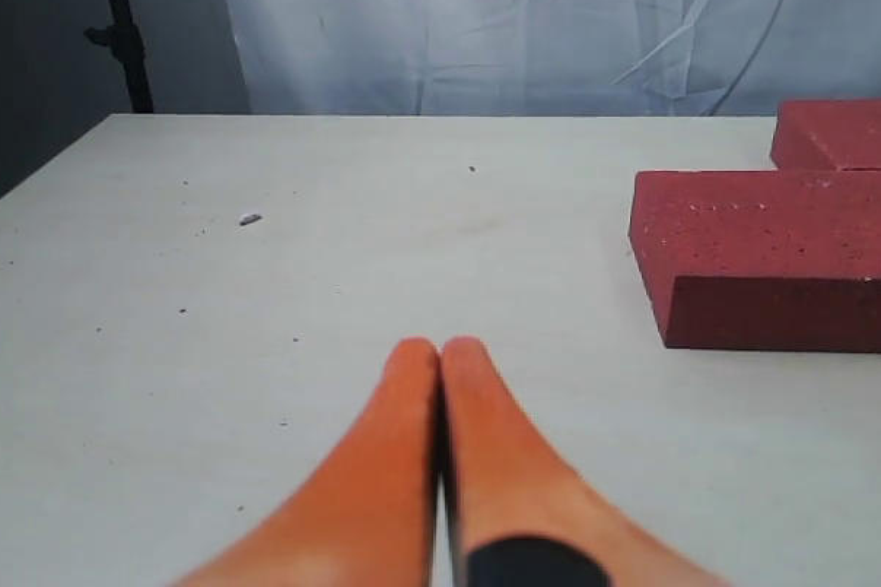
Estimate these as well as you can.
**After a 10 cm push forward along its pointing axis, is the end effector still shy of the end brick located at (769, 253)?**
yes

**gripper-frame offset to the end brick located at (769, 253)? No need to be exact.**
Move the gripper 0.18 m to the right, 0.09 m down and 0.25 m forward.

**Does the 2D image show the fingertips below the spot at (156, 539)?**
No.

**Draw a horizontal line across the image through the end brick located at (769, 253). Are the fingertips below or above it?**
The fingertips appear below the end brick located at (769, 253) in the image.

